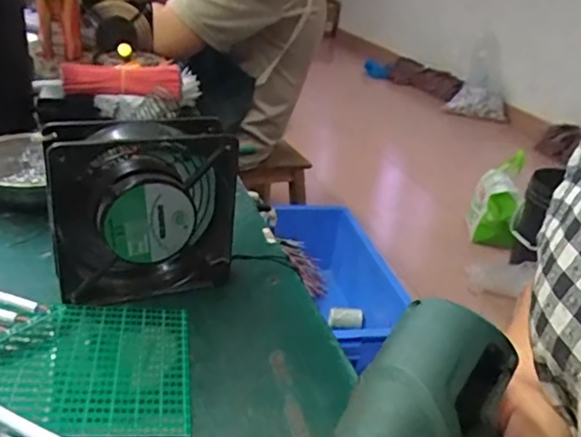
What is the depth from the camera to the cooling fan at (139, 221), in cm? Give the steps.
Edge pixels: (48, 210), (234, 210)
Actual size across the view ≈ 12.9 cm
Size in pixels = 234 - 48 = 186 px
Focal length ≈ 560 px
Distance from the camera = focal length · actual size / size in pixels = 560 · 12.9 / 186 = 38.8 cm
